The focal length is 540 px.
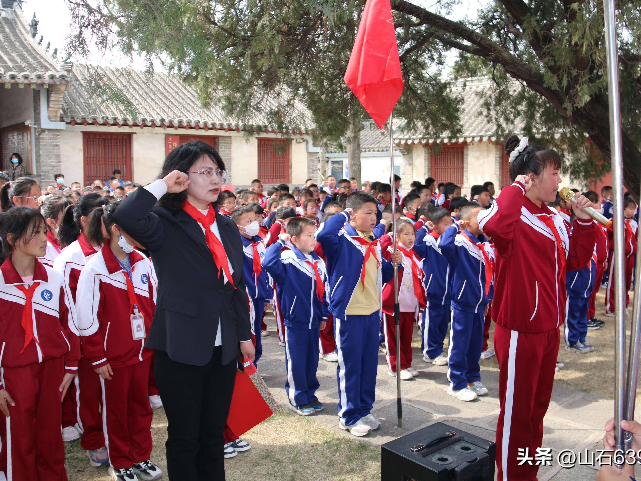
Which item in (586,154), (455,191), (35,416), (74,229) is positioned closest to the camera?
(35,416)

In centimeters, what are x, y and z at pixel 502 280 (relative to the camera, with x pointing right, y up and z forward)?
(103, -23, 307)

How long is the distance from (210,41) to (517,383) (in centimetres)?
414

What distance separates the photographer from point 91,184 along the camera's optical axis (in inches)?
473

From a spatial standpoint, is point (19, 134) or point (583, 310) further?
point (19, 134)

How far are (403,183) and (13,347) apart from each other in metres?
17.6

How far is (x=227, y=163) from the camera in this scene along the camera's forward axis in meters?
14.4

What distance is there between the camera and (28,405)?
2.75 metres

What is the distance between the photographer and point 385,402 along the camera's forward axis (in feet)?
14.5

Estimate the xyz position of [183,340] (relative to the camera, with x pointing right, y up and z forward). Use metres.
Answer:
(-0.56, -0.41, 2.20)

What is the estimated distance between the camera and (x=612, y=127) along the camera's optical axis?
1.54m

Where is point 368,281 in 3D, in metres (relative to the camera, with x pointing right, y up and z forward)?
(0.34, -0.29, 3.86)

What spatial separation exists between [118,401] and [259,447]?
3.41 ft

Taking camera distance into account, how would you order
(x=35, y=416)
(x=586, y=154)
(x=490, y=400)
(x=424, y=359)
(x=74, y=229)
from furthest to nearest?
(x=586, y=154), (x=424, y=359), (x=490, y=400), (x=74, y=229), (x=35, y=416)

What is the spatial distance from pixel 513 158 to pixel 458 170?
15.7m

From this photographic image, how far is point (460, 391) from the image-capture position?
455cm

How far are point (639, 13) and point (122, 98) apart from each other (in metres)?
4.44

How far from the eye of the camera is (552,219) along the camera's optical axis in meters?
3.10

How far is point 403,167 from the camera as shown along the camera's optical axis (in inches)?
779

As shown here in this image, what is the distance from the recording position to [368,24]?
12.6ft

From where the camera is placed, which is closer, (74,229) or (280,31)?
(74,229)

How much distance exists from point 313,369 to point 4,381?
2.24 m

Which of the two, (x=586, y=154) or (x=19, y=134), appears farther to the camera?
(x=19, y=134)
